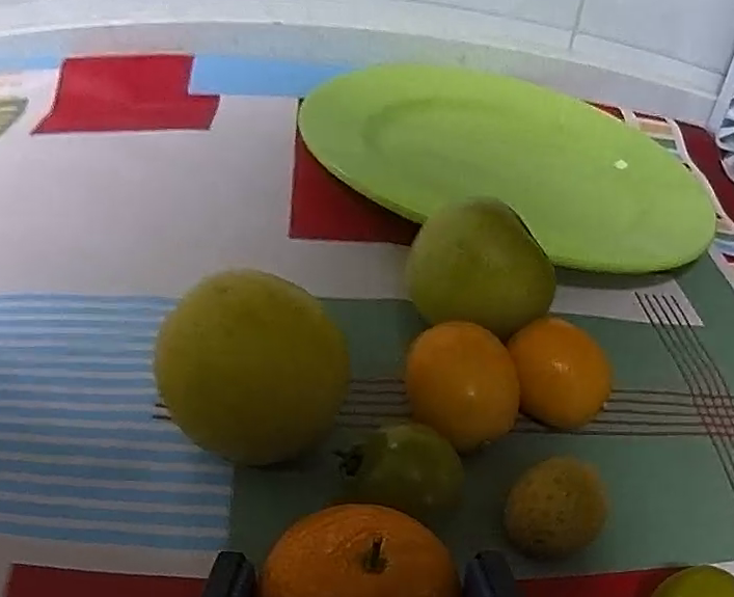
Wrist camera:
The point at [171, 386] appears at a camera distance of 152 mm.
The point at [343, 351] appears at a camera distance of 159 mm.
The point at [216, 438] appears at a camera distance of 151 mm.
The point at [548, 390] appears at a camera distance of 180 mm.
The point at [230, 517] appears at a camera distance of 154 mm.
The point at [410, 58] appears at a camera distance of 401 mm.
